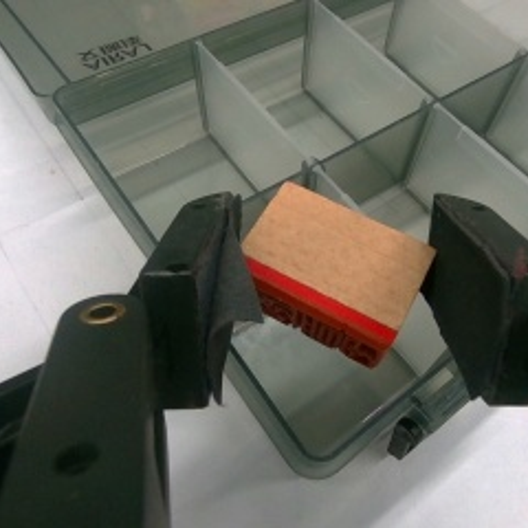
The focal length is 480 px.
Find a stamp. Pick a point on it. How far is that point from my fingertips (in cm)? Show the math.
Where the fingertips would meet: pixel (329, 243), depth ≈ 10.8 cm
Stamp: pixel (333, 269), depth ≈ 9.8 cm
Forward = object depth − fingertip depth = 9.8 − 10.8 = -1.0 cm
Right of the fingertips ≈ 0.0 cm
Down from the fingertips ≈ 0.6 cm
Total distance = √(forward² + right² + down²) = √((-1.0)² + 0.0² + 0.6²) = 1.2 cm
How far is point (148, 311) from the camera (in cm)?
7.5
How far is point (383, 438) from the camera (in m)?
0.140
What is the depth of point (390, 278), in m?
0.098
